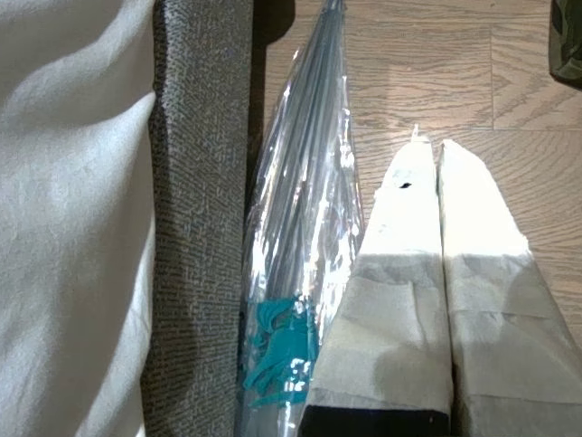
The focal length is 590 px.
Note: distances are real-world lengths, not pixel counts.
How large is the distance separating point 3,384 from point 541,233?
1.784 feet

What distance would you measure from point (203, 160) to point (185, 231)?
0.188ft

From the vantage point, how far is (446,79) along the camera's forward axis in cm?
65.2

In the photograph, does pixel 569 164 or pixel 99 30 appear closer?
pixel 99 30

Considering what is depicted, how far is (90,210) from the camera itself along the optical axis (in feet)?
0.86

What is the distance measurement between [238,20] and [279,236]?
0.674 feet

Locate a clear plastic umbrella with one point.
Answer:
(305, 164)

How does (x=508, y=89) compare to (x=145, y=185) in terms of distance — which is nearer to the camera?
(x=145, y=185)

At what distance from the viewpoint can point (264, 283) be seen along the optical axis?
57.3 centimetres

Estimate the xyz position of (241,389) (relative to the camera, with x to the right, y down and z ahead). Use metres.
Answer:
(-0.043, 0.155, 0.553)

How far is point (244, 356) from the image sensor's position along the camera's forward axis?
558 millimetres

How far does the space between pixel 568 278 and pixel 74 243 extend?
20.62 inches

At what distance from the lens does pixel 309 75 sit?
0.65 meters

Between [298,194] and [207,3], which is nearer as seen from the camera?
[207,3]

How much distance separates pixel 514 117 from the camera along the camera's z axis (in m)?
0.63

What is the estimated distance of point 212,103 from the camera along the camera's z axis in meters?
0.44

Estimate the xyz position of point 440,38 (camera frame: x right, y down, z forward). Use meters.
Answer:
(0.174, -0.211, 0.661)

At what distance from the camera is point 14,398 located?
21.4 centimetres
